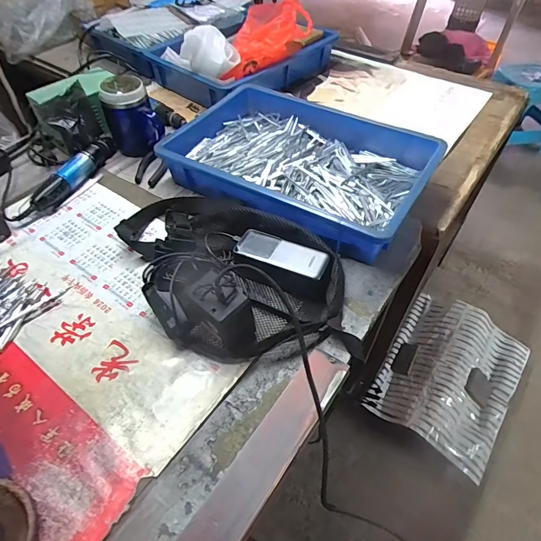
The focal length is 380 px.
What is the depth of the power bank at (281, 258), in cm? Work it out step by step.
Edge pixels: (239, 239), (325, 268)
Actual size parallel to the image plane ≈ 12.9 cm
Apparent size = √((325 − 239)² + (268 − 239)²) = 91 px
Distance from the camera = focal length × actual size ÷ apparent size = 380 × 12.9 ÷ 91 = 53.9 cm
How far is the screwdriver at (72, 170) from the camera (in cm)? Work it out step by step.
Edge pixels: (34, 210), (112, 143)
Actual size parallel to the image plane ≈ 19.3 cm
Apparent size = √((112 − 34)² + (210 − 143)²) = 103 px
Distance from the camera = focal length × actual size ÷ apparent size = 380 × 19.3 ÷ 103 = 71.2 cm
